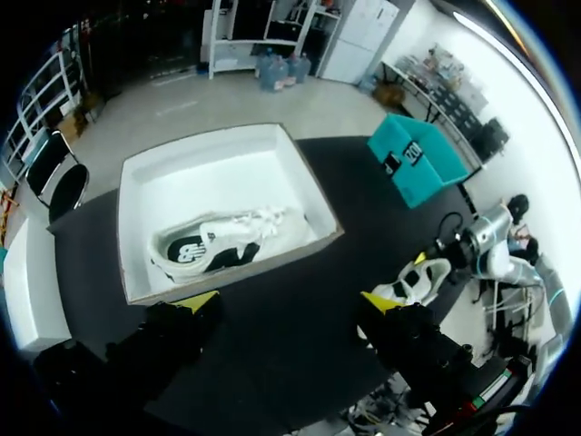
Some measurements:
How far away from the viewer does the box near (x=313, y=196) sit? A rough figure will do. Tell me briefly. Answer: About 37 cm from the camera.
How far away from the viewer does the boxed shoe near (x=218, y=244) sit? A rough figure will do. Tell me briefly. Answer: About 27 cm from the camera.
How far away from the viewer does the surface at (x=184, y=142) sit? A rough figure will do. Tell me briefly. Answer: About 33 cm from the camera.
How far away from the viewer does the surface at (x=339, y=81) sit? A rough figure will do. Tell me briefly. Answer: About 252 cm from the camera.
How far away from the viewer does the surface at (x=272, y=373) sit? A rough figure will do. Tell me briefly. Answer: About 28 cm from the camera.
